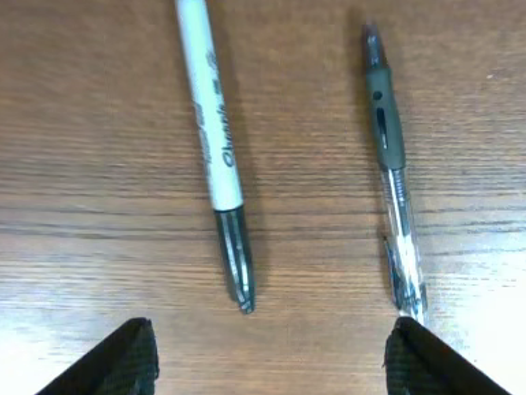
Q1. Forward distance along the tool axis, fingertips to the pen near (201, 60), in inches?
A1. About 3.8 inches.

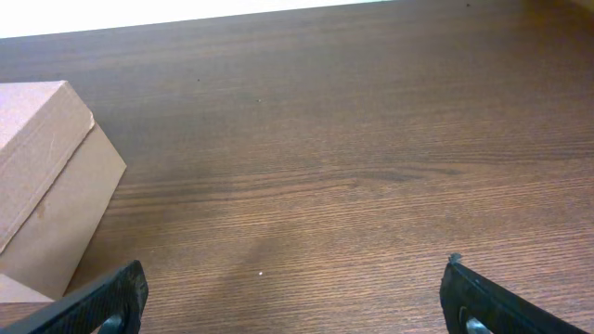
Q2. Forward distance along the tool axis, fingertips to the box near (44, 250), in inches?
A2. About 3.5 inches.

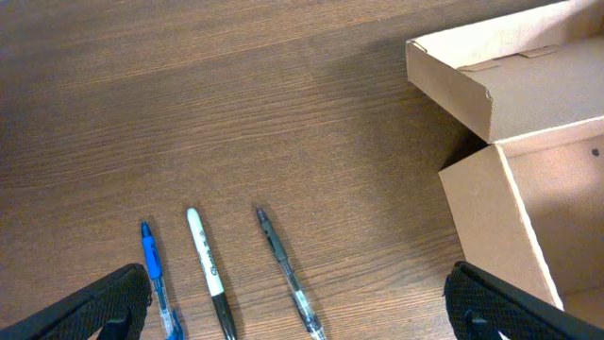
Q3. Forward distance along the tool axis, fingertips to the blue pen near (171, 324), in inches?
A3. About 4.8 inches.

